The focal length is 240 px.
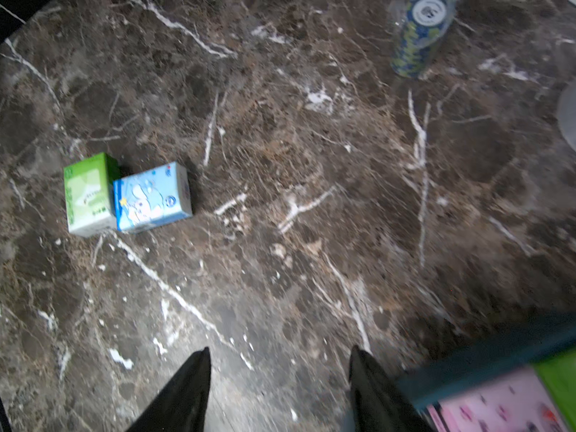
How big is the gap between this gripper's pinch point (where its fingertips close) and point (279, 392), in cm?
15.9

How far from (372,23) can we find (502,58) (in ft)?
0.442

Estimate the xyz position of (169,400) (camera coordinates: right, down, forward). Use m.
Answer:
(-0.033, 0.048, 0.065)

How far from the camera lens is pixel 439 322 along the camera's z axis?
0.713 ft

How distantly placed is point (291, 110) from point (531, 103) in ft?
0.761

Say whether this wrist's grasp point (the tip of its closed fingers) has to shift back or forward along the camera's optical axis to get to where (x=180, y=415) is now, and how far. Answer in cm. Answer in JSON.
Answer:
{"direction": "back", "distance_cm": 2.9}

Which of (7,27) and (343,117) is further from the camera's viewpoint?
(7,27)

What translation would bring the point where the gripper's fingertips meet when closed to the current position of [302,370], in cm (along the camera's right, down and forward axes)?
(1.7, 8.0, 12.7)

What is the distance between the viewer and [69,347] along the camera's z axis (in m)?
0.247

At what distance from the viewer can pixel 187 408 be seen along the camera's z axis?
0.069 metres

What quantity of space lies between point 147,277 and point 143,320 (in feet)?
0.135

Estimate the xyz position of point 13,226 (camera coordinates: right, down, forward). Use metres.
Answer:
(-0.341, 0.012, 0.283)

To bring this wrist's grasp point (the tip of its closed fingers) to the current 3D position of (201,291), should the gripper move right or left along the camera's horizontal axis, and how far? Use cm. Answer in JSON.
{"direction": "left", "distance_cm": 8.6}

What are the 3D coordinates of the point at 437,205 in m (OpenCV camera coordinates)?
(0.141, -0.009, 0.237)

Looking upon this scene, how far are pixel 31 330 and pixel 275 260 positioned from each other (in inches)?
11.27

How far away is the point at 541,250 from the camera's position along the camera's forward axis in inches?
8.70

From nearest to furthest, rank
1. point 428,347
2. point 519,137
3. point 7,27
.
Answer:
point 428,347 → point 519,137 → point 7,27

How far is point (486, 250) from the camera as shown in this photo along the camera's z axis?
0.739 ft

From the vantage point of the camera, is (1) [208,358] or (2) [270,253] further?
(2) [270,253]

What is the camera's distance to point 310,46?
28.6 cm

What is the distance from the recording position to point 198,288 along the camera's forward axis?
9.63 inches

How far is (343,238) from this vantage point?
240 millimetres

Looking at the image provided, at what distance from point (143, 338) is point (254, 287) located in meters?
0.127

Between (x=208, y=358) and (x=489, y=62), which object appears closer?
(x=208, y=358)

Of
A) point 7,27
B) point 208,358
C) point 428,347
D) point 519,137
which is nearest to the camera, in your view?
point 208,358

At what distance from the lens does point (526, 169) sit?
235mm

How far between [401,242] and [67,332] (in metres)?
0.360
